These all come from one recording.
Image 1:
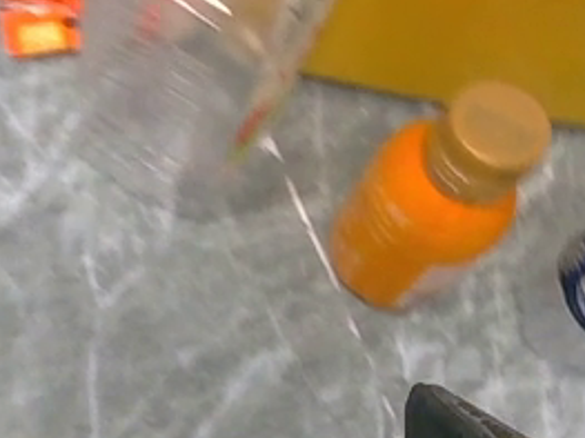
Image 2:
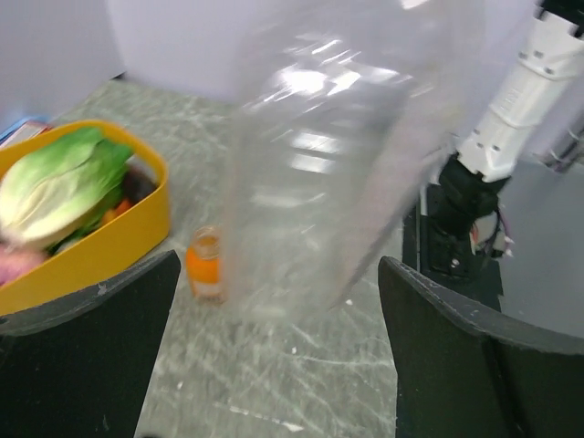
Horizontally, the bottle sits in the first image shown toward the right.
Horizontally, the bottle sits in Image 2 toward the left.
